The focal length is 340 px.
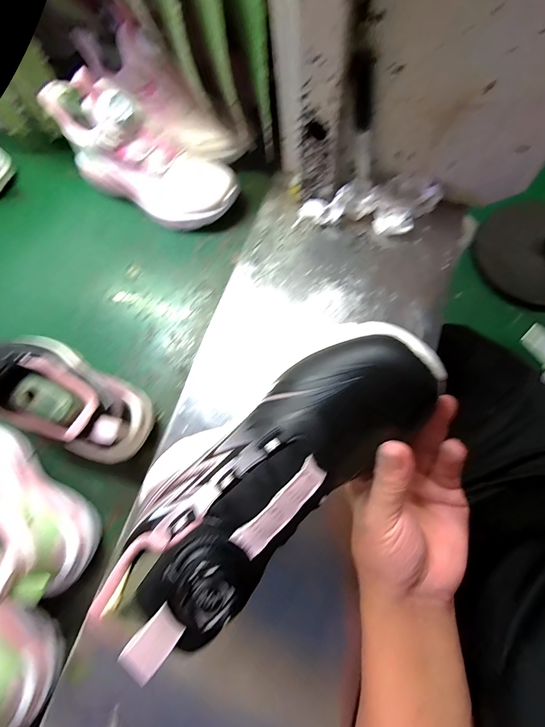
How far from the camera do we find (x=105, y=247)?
47.6 centimetres

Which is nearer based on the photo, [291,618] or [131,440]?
[131,440]

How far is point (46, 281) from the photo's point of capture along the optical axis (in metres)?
0.488

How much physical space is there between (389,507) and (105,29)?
59.3cm

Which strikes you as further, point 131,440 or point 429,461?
point 131,440

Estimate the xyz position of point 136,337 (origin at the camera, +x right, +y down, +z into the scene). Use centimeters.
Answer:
(-16.8, -3.3, 42.0)

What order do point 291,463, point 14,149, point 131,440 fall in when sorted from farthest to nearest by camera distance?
point 14,149
point 131,440
point 291,463

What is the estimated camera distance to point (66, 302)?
47.3 centimetres

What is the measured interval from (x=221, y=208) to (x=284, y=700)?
52.66 inches

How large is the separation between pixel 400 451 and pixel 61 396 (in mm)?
276

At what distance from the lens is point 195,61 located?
0.344 meters

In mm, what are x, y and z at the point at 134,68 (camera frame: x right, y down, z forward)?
(-164, -351, 402)

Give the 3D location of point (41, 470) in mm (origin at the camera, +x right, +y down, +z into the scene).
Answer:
(-244, 113, 358)

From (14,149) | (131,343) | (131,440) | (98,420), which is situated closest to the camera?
(98,420)

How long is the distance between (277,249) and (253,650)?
1.190m

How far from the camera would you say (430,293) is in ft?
1.173

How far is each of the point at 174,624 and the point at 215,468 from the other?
73mm

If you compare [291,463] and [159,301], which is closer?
[291,463]

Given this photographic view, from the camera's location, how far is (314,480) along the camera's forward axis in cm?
18.2

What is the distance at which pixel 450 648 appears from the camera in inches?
8.61

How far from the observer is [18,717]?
275 mm

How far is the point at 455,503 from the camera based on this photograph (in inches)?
9.26

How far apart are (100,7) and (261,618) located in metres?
1.482
